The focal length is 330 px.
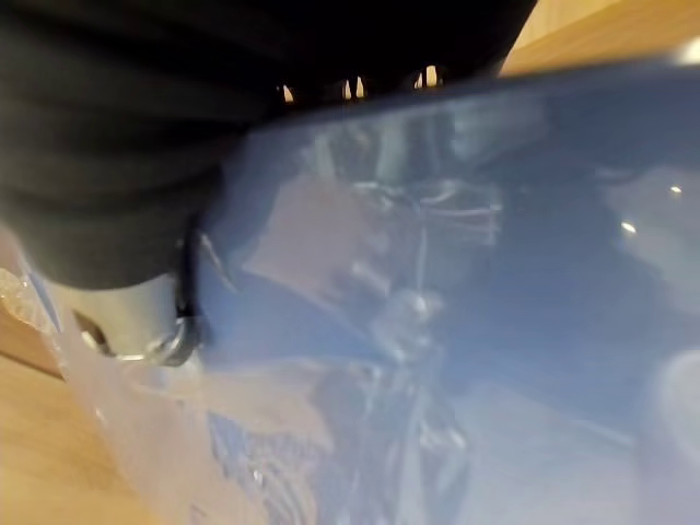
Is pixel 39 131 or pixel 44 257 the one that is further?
pixel 44 257

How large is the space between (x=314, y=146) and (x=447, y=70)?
0.133 feet

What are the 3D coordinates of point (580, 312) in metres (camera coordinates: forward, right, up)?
(0.058, 0.042, -0.006)

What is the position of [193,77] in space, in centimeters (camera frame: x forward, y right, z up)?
(5.4, -2.4, 3.2)

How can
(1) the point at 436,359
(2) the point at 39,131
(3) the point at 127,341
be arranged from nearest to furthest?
1. (2) the point at 39,131
2. (1) the point at 436,359
3. (3) the point at 127,341

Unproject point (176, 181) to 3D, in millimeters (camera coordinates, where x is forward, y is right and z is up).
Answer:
(68, -34, 19)

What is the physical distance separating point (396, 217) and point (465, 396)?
0.138 feet

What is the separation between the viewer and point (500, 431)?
79 mm

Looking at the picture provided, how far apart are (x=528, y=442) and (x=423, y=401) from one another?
34 mm

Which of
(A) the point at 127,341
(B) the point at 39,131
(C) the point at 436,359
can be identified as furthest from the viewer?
(A) the point at 127,341

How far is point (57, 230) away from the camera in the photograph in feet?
0.228

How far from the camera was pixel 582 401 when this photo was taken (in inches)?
2.58

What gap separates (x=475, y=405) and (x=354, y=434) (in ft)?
0.114

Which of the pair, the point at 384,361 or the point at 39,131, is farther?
the point at 384,361

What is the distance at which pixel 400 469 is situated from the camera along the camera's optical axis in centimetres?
8.7

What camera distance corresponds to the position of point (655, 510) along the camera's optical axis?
62mm

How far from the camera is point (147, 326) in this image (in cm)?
10.0

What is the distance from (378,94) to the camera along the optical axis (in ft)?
0.212

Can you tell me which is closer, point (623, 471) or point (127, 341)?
point (623, 471)

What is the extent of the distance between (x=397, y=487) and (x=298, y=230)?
0.242ft

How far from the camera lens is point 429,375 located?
0.246ft

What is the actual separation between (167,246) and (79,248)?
0.058ft

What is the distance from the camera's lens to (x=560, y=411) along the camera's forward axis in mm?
78
